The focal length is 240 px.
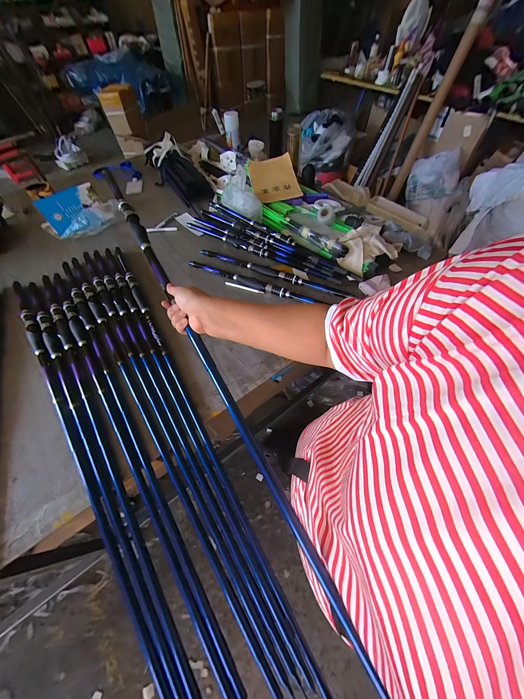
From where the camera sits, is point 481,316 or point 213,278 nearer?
point 481,316

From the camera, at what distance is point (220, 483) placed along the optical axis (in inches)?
18.24

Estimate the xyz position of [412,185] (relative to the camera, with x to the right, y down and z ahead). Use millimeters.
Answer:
(1356, -1477, 2113)

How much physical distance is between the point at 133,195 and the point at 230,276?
30.34 inches

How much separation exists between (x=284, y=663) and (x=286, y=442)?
2.677ft

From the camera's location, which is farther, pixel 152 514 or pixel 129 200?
pixel 129 200

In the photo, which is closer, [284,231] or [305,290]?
[305,290]

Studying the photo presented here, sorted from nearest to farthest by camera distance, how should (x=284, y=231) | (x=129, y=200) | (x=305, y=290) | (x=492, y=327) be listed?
(x=492, y=327), (x=305, y=290), (x=284, y=231), (x=129, y=200)

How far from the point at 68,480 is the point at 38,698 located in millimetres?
1092

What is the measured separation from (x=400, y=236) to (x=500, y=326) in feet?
2.633

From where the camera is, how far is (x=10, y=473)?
474 millimetres

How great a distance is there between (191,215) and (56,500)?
3.202 feet

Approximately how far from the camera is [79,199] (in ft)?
2.965

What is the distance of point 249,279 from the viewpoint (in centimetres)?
72.1

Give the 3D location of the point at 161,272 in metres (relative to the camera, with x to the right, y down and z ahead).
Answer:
(-0.191, -0.146, 0.447)

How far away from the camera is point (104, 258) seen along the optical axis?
0.815 meters

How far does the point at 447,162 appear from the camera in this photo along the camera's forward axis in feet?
6.408

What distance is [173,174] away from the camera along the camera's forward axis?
1042 millimetres

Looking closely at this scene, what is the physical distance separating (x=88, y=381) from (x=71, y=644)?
1.083 meters

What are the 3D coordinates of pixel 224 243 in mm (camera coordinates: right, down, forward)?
(-134, -384, 849)

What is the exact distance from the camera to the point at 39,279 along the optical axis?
0.761 metres

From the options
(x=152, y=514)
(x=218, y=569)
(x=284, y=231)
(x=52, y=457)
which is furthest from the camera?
(x=284, y=231)

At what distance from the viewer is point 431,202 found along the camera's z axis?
2.012m
